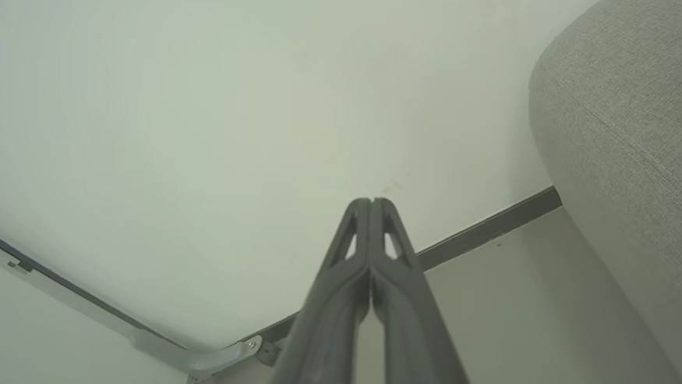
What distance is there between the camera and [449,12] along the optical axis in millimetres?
475

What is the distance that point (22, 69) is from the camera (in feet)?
1.87

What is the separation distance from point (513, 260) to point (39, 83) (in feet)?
2.57

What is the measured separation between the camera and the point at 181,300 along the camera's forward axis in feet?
2.86

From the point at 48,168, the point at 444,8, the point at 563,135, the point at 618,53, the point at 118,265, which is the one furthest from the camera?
the point at 118,265

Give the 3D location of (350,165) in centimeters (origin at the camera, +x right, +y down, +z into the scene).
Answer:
(1.4, -4.4, 62.9)

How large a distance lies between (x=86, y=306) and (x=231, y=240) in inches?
14.71

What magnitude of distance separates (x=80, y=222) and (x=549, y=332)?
824 mm

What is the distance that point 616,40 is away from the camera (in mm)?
310

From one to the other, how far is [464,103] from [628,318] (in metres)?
0.37

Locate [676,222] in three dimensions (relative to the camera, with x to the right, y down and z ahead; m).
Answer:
(0.205, 0.019, 0.210)

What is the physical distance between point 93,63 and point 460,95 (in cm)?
50.9

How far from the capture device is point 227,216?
714 mm

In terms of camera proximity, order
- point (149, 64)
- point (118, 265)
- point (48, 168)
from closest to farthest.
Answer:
1. point (149, 64)
2. point (48, 168)
3. point (118, 265)

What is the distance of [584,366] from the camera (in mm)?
468

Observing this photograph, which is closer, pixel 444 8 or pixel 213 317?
pixel 444 8

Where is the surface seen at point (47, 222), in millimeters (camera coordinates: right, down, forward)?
(-537, 56, 752)

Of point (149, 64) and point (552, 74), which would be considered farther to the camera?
point (149, 64)

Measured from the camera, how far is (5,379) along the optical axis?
683 mm

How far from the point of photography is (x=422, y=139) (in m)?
0.59

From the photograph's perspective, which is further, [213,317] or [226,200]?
[213,317]

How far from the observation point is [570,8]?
1.493 ft

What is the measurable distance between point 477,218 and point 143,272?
67.4cm
